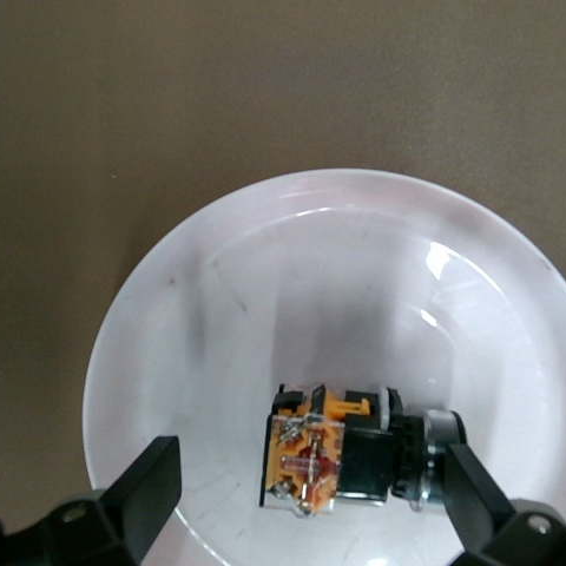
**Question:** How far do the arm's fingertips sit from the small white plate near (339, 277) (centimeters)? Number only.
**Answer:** 6.3

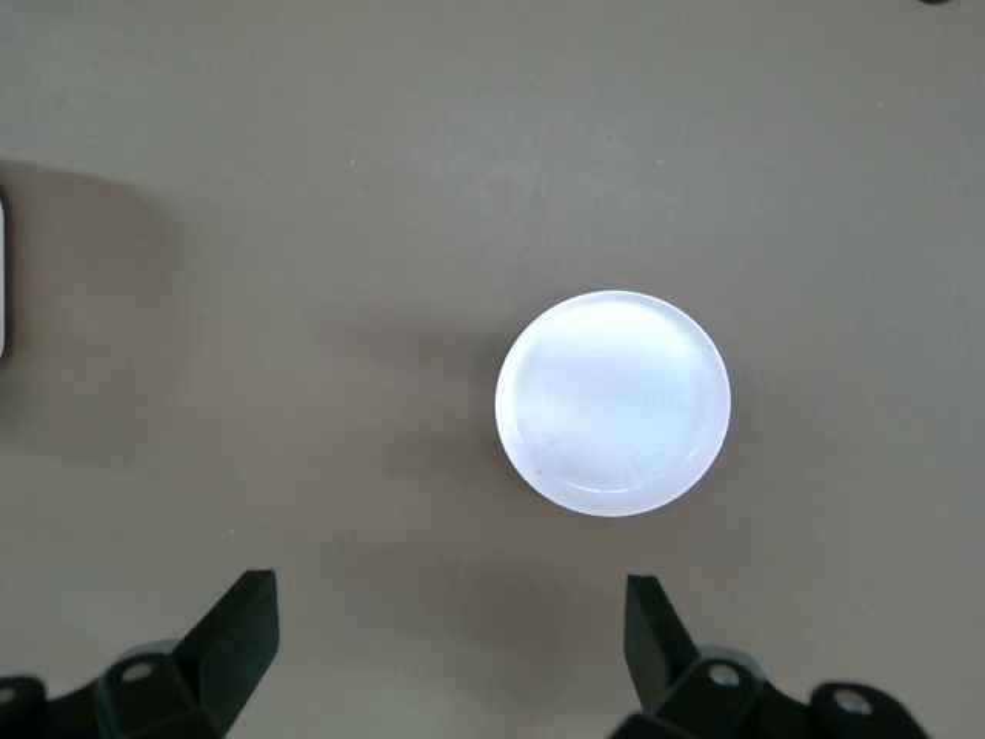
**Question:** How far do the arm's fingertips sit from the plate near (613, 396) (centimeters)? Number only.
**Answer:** 34.2

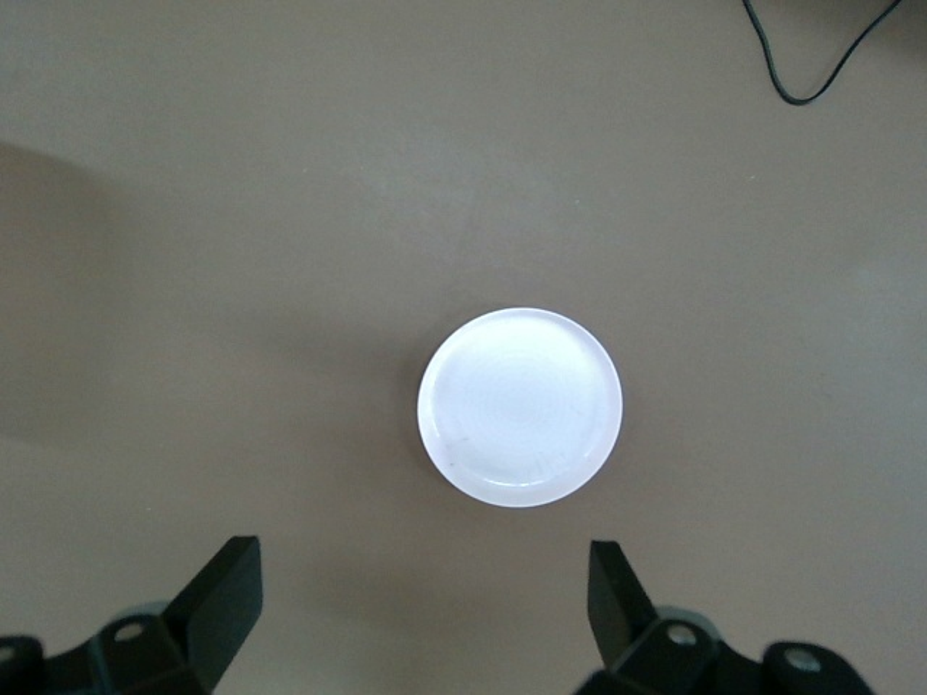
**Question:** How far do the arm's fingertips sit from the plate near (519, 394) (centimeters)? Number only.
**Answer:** 36.0

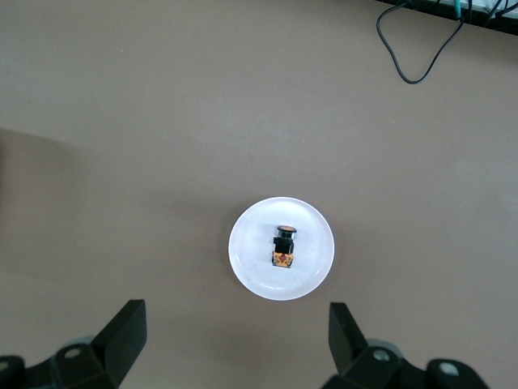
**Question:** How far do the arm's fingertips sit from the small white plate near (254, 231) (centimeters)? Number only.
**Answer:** 39.7

